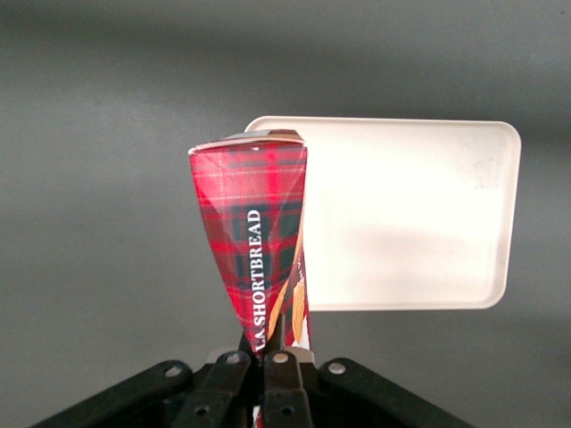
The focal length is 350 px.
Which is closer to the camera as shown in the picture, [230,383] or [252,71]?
[230,383]

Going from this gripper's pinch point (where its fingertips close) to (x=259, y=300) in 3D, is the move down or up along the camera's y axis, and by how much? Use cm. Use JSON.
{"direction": "up", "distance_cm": 2.3}

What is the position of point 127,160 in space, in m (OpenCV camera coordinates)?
(-0.214, -0.078, 0.458)

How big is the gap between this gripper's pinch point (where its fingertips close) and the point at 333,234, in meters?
0.331

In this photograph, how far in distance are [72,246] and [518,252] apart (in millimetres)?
634

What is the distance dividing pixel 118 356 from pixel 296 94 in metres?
0.448

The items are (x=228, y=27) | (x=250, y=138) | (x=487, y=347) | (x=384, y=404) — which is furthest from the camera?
(x=487, y=347)

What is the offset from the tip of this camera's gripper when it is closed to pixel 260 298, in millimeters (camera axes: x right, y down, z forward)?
(2, -24, -39)

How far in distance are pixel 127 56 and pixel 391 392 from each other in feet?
1.602

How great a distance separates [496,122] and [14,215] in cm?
66.7

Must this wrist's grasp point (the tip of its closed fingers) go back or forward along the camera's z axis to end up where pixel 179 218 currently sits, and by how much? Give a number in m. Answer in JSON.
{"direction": "forward", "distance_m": 0.310}

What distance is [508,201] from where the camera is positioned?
1.611 feet

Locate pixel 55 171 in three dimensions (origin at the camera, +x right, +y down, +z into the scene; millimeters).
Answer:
(-308, -62, 456)

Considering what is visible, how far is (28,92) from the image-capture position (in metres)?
0.440

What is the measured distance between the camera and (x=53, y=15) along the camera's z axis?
0.429 metres

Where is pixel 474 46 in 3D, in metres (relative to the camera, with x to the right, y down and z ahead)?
(0.248, -0.229, 0.457)

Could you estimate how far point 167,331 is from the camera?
0.497m

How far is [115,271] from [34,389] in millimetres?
217

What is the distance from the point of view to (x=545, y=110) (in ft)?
1.554

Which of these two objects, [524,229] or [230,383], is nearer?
[230,383]

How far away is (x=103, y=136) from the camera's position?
45.3 cm

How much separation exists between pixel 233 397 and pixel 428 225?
0.454 m

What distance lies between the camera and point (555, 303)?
51.7 cm

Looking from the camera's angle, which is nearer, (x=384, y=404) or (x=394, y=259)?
(x=384, y=404)

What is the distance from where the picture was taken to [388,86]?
46.0cm

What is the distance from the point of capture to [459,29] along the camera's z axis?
453mm

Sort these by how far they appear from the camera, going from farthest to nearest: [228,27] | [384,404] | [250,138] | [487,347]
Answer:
[487,347], [228,27], [250,138], [384,404]
